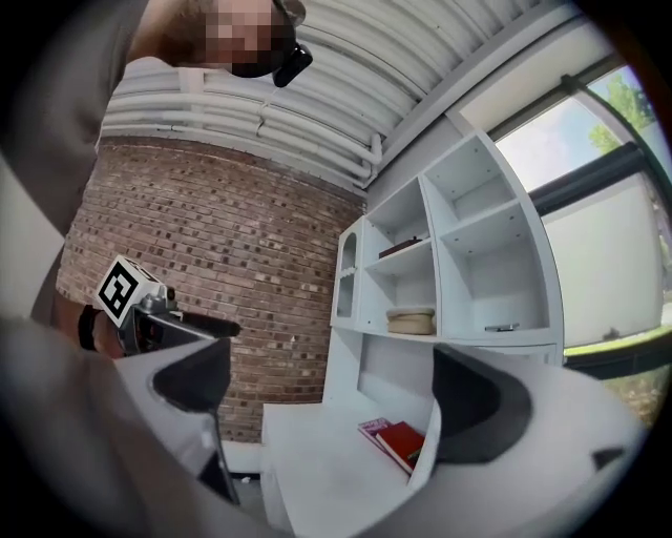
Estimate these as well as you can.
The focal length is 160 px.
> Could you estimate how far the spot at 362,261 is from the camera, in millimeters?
821
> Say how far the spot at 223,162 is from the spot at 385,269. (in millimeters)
1473
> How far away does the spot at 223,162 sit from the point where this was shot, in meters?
1.01
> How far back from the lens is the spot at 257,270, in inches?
38
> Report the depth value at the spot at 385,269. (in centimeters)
79
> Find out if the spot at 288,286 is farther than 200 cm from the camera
No.
